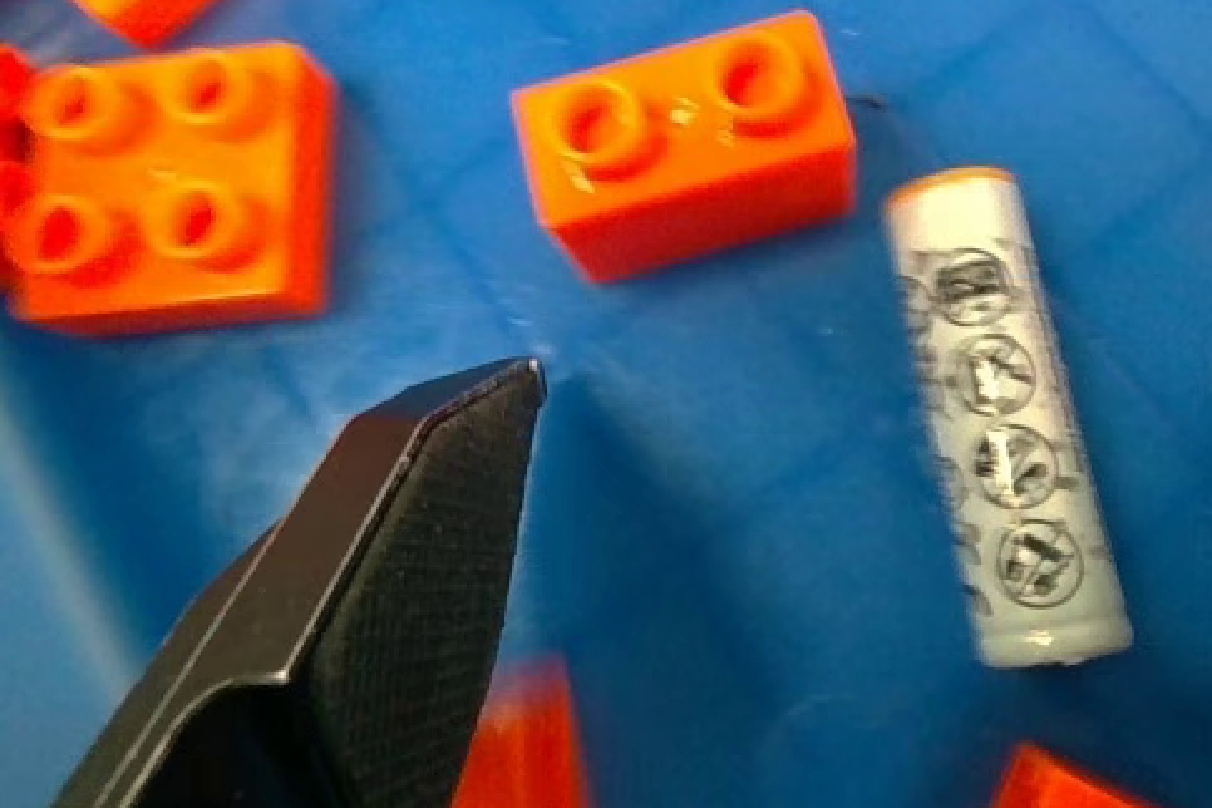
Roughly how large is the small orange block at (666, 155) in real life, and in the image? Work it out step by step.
Actual size: about 3.3 cm
Endpoints: (533, 192), (845, 106)
Size in the image = sqrt((845 - 533)^2 + (192 - 106)^2) = 324 px
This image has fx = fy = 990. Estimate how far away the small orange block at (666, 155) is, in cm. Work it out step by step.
Depth = focal length * actual size / size in the image = 990 * 3.3 / 324 = 10.1 cm
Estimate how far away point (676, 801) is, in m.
0.10
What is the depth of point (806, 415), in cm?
10.9
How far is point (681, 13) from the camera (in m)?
0.13
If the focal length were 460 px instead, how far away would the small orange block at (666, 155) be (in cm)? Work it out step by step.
Depth = focal length * actual size / size in the image = 460 * 3.3 / 324 = 4.7 cm
